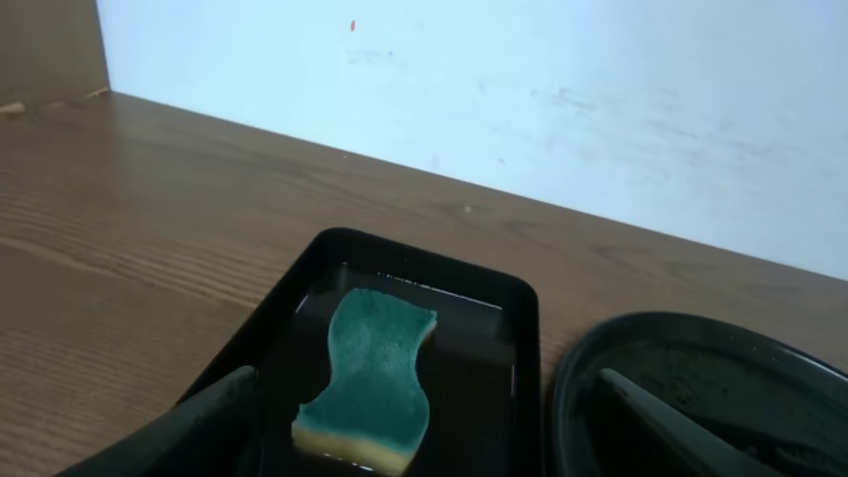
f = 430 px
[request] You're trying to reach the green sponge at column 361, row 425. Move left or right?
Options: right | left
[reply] left
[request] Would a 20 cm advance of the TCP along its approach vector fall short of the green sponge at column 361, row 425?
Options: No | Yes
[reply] No
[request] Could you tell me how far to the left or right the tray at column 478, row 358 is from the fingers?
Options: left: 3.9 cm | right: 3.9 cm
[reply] right: 3.9 cm
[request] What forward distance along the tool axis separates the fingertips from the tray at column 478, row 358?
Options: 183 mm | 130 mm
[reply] 183 mm
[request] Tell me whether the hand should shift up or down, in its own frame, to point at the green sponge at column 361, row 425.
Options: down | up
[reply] down
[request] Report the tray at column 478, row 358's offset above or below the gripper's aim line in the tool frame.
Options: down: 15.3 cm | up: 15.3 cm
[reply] down: 15.3 cm
